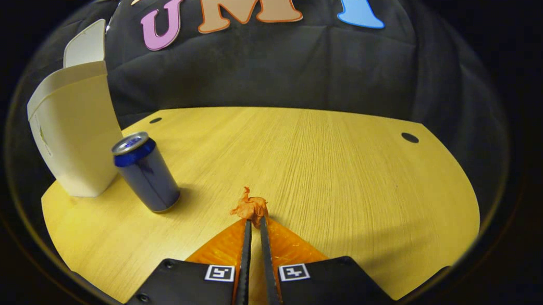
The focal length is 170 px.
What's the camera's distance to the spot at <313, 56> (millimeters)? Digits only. 458
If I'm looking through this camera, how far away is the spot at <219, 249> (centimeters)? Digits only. 9.0
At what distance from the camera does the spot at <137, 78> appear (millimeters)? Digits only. 530
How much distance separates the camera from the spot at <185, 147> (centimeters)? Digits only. 34.6
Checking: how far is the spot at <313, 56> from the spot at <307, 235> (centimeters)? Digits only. 54.6
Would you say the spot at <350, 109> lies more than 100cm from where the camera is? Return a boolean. false
